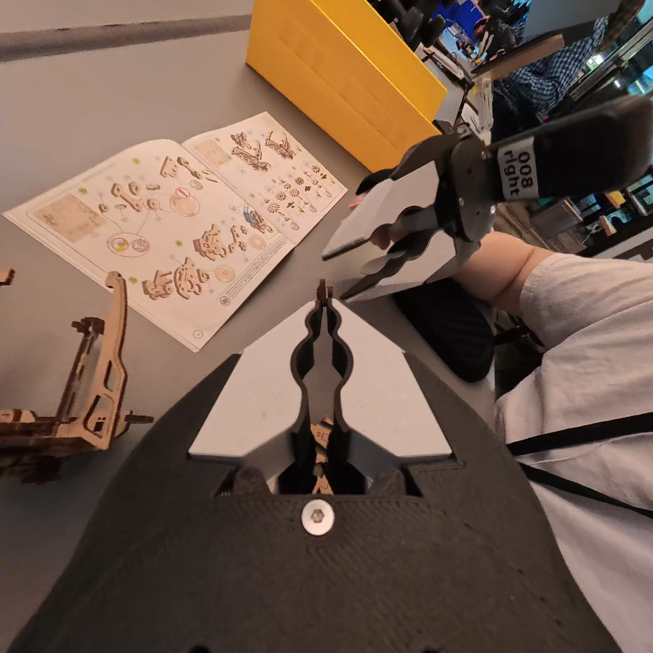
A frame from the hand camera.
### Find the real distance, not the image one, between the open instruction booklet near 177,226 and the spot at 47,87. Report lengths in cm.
15.0 cm.

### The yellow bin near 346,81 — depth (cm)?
35.0 cm.

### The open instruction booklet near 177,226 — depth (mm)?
215 mm.

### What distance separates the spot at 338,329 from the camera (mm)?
108 mm.

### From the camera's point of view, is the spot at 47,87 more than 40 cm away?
No.

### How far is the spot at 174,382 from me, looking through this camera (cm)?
18.2 cm.

